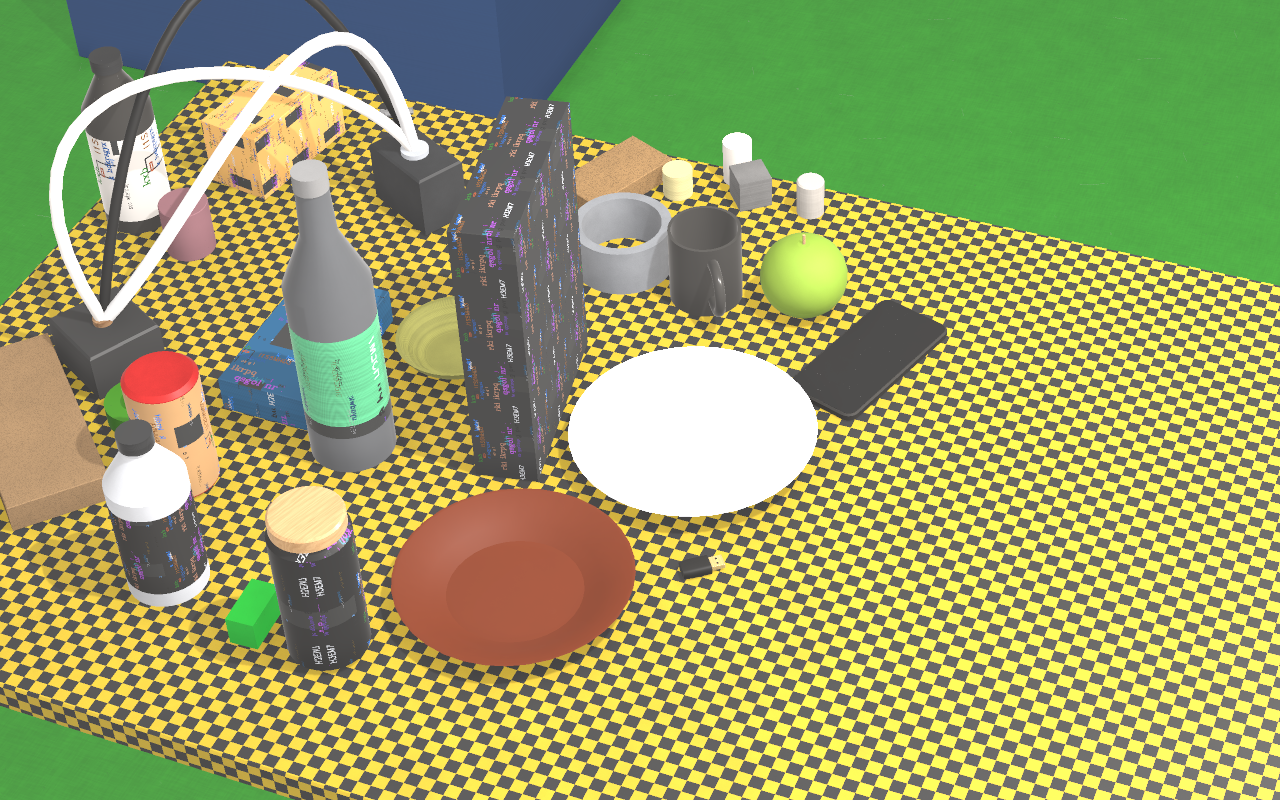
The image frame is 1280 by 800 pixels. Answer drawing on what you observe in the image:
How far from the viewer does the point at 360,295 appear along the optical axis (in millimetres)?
2029

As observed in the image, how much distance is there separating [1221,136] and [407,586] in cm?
215.5

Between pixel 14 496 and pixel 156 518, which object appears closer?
pixel 156 518

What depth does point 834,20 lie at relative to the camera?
406.8 cm

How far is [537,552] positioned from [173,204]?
0.565 meters

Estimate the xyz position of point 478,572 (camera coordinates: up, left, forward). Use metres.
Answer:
(-0.144, 0.135, 2.042)

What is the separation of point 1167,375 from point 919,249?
281 mm

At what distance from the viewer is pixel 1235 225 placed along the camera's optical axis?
3622mm

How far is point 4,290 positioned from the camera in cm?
363.3

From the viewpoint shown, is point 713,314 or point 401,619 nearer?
point 401,619

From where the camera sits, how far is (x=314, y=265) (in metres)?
2.007

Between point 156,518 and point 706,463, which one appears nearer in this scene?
point 156,518

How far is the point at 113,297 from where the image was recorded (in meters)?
2.258

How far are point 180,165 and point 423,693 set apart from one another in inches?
30.55

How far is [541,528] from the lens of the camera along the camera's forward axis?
207.0cm

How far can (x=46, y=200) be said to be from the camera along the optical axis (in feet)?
12.444

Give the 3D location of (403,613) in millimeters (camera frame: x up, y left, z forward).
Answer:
(-173, 192, 1984)
